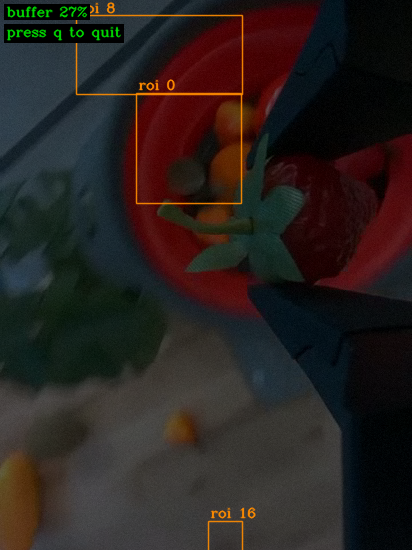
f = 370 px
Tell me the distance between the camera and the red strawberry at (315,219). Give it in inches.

It's 3.4 inches away.

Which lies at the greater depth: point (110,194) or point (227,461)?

Point (227,461) is more distant.

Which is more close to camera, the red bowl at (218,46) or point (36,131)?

The red bowl at (218,46), by the look of it.

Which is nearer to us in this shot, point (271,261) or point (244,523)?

Point (271,261).

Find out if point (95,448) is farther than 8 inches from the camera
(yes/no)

Yes

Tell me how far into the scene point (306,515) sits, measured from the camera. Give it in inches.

Approximately 15.0 inches.

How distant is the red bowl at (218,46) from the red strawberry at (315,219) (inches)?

My estimate is 7.8 inches.

